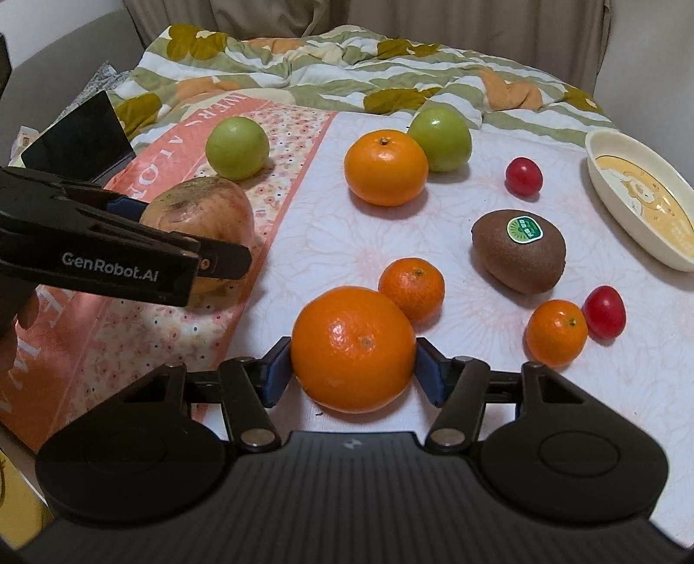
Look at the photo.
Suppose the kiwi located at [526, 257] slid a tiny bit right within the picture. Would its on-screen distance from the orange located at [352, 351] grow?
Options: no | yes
yes
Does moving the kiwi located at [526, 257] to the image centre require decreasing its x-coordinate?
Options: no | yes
yes
